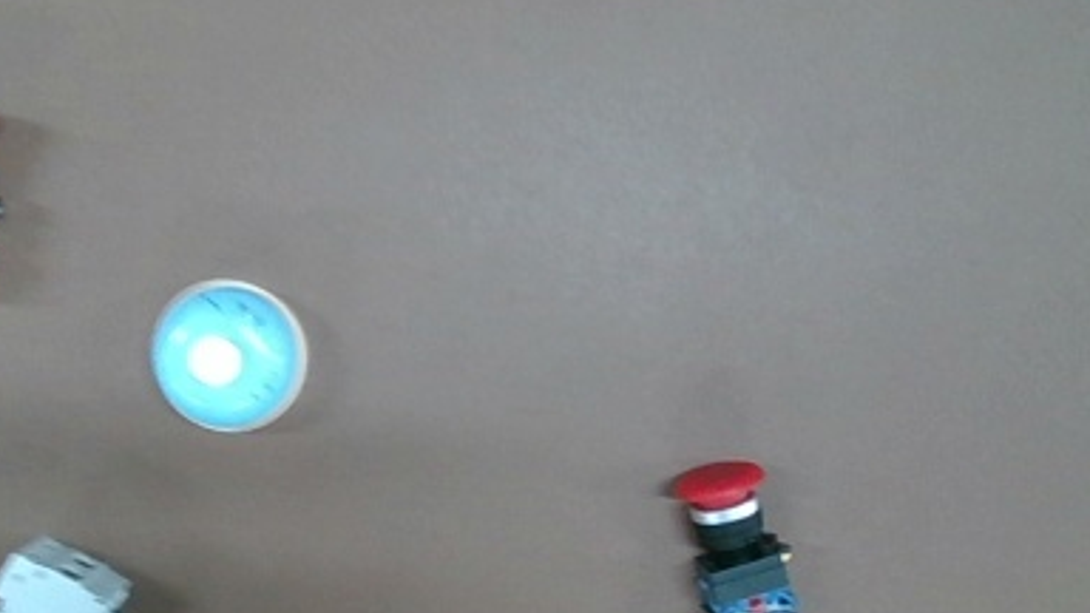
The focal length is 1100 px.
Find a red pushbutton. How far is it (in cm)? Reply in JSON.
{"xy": [722, 486], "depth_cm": 45.7}
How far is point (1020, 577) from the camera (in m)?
0.495
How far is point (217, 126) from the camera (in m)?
0.464
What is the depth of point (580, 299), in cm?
47.6
